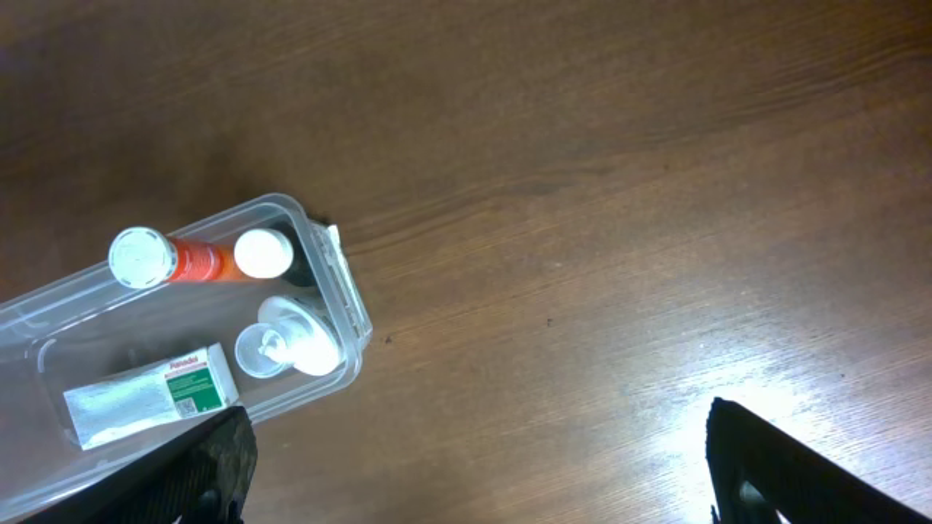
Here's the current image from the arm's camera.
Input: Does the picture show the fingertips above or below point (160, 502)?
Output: Above.
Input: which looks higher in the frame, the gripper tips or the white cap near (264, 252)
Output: The white cap near (264, 252).
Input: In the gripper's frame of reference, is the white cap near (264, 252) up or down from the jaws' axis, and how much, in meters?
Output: Down 0.042 m.
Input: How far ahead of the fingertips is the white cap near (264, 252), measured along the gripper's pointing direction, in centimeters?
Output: 18.6 cm.
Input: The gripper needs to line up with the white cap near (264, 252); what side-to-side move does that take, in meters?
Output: Left 0.120 m.
